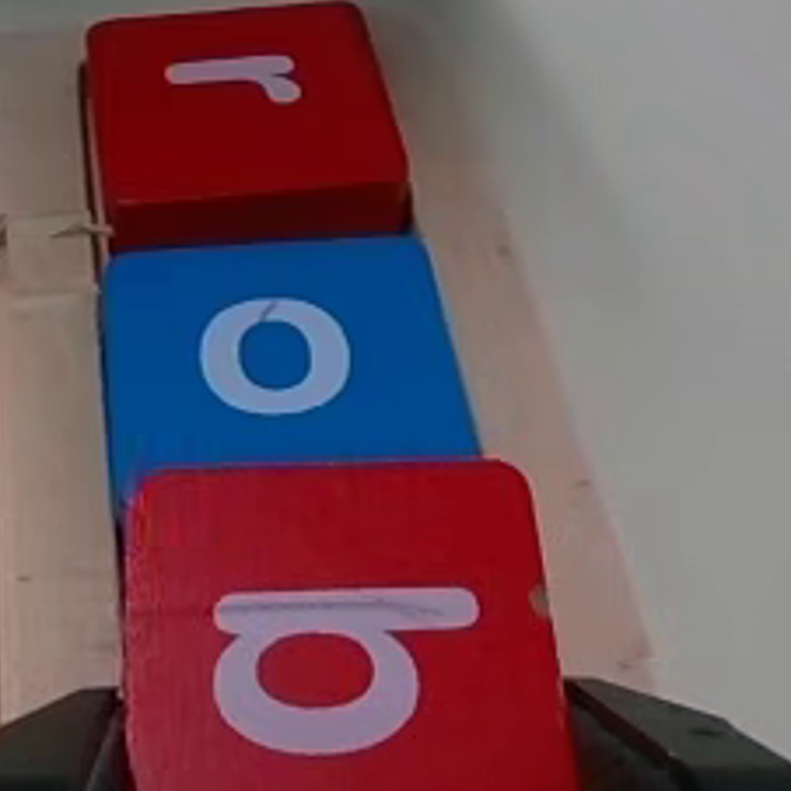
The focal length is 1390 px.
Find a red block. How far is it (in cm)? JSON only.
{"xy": [239, 127], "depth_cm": 14.3}
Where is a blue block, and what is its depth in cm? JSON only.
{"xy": [264, 355], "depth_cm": 12.6}
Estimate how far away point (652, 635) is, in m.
0.12
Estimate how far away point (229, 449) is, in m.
0.12
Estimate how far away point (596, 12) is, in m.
0.17
